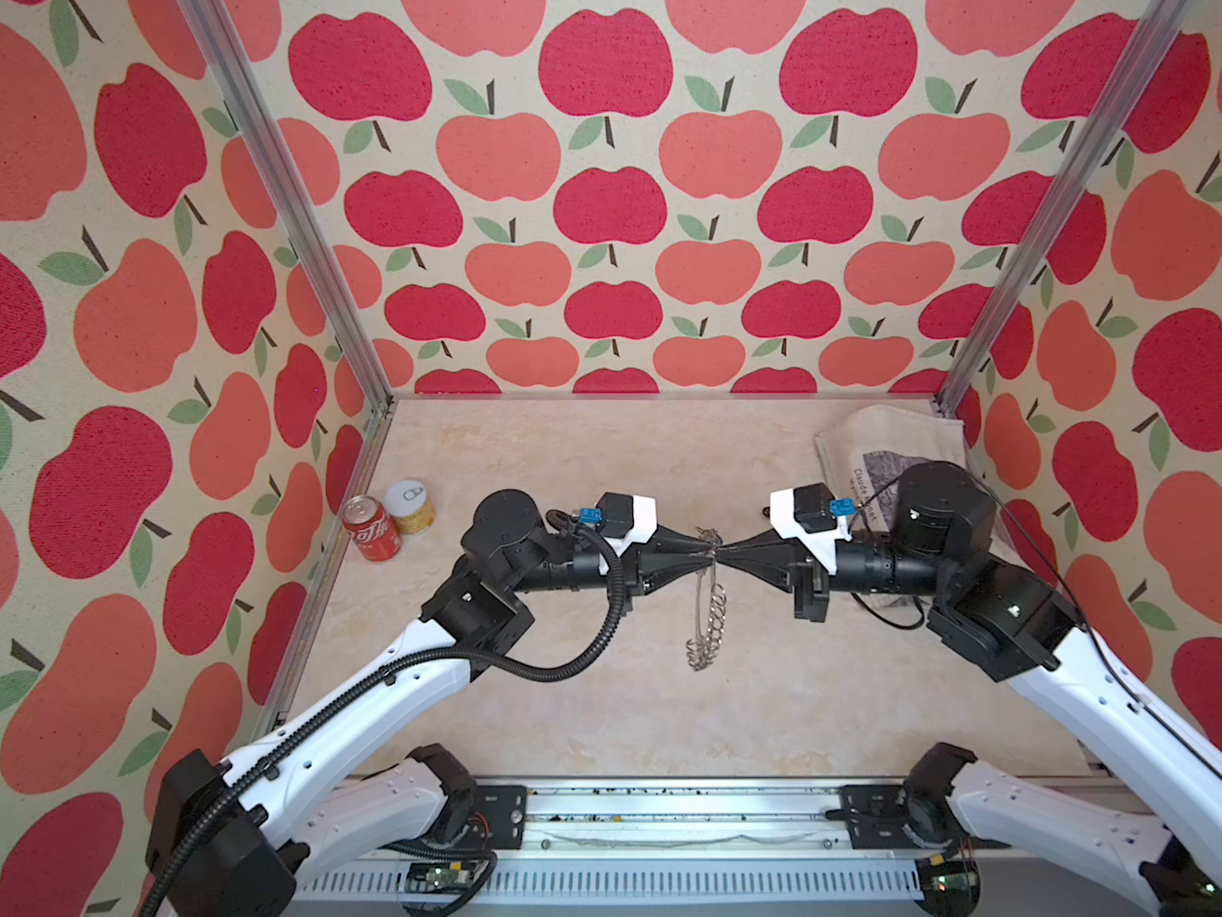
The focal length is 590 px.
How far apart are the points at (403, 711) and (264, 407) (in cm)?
62.8
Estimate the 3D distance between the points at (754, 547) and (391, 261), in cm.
84.7
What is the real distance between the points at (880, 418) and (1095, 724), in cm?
70.4
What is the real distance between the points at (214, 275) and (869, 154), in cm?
95.5
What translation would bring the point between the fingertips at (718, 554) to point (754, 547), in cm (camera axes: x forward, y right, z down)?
-2.0, 3.1, -0.9
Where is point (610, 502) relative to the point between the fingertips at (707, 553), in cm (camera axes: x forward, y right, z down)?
0.2, -9.7, -5.0
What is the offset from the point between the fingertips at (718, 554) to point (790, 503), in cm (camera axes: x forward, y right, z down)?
-9.6, 4.5, -5.8
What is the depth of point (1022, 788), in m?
0.591
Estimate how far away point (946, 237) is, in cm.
101.1
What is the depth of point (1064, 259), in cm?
95.3
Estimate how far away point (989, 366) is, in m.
1.142
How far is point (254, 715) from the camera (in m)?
0.876
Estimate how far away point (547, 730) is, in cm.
82.5
